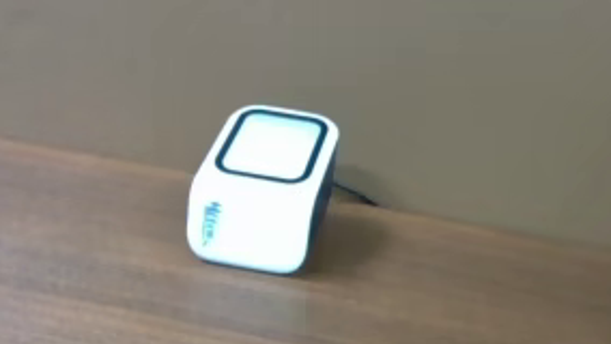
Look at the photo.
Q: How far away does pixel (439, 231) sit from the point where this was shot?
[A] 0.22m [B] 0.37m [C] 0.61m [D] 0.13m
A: [C]
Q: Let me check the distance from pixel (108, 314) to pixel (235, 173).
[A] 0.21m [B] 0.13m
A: [B]
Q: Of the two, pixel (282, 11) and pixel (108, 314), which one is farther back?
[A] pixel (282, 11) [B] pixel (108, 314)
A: [A]
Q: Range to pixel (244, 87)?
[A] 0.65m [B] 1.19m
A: [A]
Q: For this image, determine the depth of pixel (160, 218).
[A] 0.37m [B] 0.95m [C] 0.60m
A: [C]
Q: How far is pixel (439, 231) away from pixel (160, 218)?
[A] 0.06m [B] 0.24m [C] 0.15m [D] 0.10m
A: [B]
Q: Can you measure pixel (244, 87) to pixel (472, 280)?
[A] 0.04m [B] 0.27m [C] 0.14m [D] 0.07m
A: [B]
